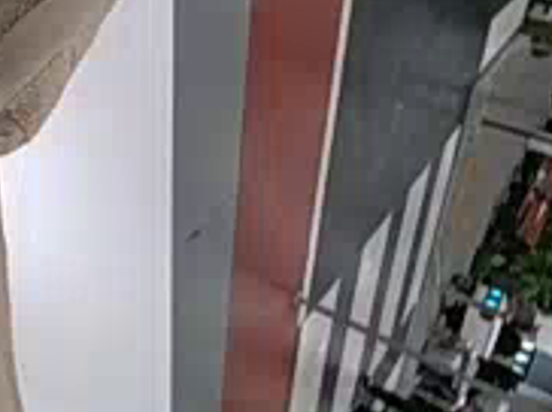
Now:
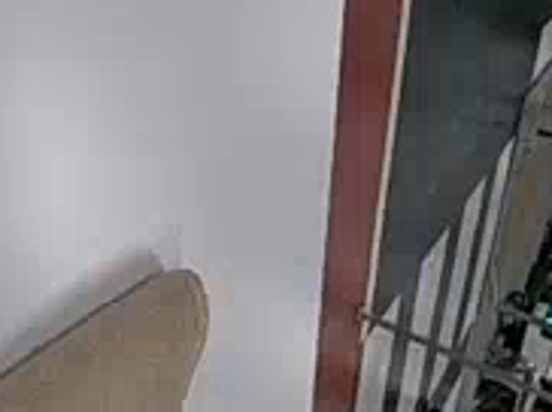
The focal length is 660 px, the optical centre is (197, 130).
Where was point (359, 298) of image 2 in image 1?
[296, 283]
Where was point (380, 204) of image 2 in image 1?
[320, 190]
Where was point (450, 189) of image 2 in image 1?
[394, 175]
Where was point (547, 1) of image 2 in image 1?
out of view
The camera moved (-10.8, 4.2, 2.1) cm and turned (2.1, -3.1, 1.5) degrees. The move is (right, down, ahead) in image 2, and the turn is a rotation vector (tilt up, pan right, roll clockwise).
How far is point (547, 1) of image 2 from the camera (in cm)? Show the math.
In image 1: out of view, so can't triangulate
Depth by eye ~ 588.7 cm
